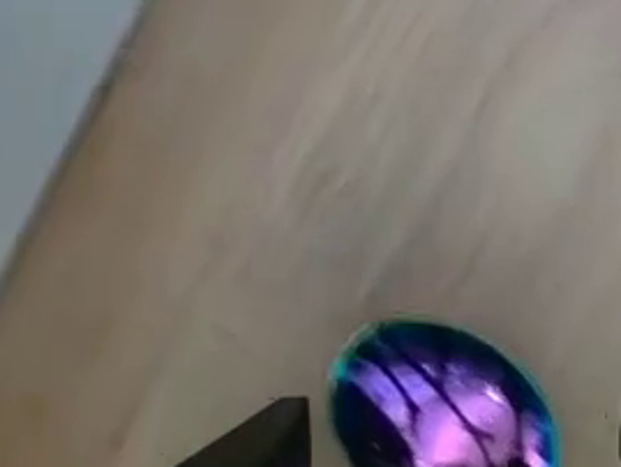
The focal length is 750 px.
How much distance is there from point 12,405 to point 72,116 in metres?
0.048

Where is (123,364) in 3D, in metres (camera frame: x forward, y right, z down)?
(0.125, -0.030, 0.022)

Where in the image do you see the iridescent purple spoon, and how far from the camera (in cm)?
(446, 431), 10.9 cm

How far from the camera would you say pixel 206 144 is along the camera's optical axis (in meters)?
0.126

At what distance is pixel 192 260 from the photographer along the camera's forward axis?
125mm

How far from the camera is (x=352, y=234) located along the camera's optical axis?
0.121 meters

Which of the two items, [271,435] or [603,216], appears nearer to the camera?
[271,435]

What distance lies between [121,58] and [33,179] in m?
0.025

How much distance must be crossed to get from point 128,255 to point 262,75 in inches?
1.44

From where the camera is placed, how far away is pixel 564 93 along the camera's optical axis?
0.385 ft

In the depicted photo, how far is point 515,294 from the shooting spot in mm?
116

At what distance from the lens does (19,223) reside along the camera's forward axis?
12.4cm

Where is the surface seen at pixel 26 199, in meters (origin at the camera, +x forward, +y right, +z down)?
(0.123, -0.044, -0.005)

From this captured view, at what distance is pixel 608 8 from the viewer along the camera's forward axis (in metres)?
0.117

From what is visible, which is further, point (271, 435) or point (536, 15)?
point (536, 15)

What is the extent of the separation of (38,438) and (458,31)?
0.096 metres

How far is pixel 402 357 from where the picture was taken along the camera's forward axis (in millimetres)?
113
